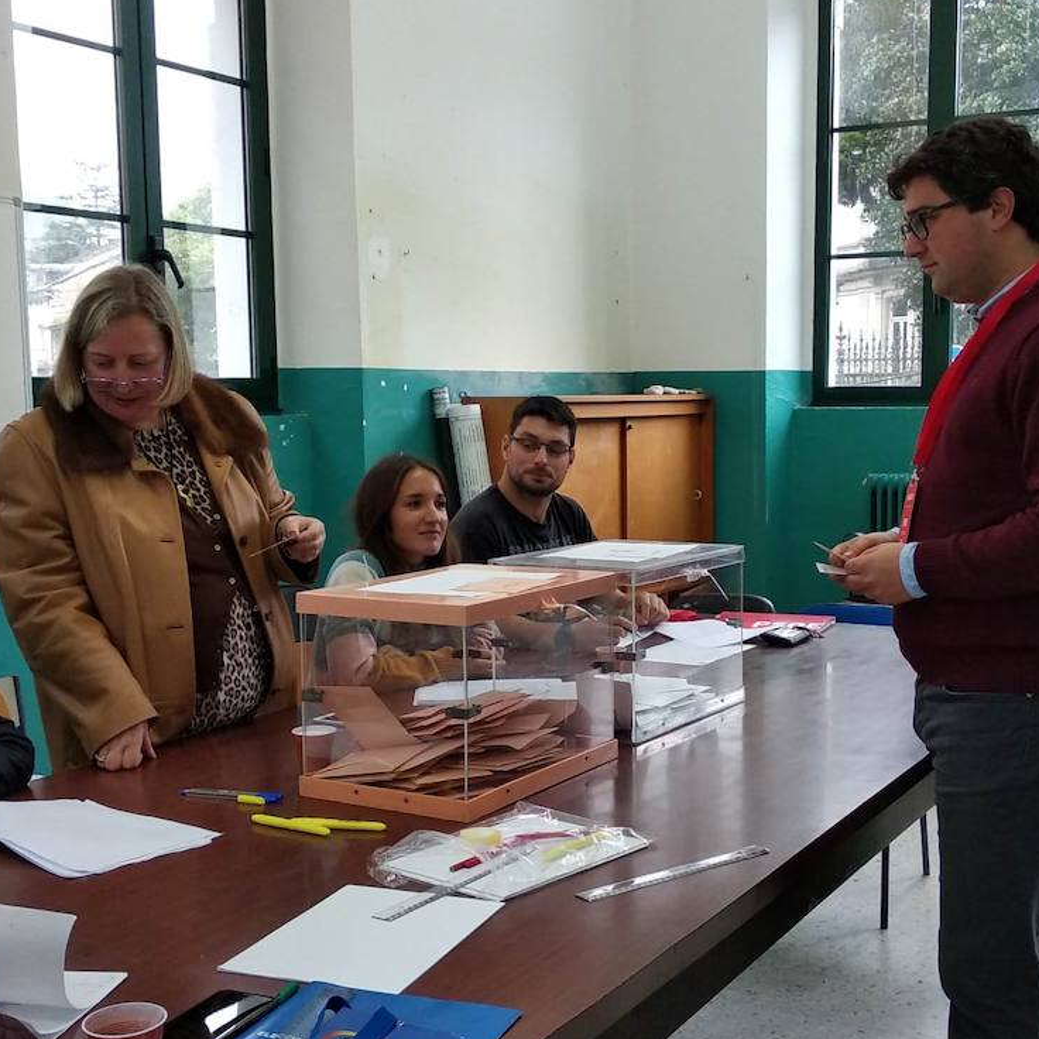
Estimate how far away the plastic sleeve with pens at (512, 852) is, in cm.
166.7
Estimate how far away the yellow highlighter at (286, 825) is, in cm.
177.3
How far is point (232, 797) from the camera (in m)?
1.91
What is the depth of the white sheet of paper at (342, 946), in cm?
140.6
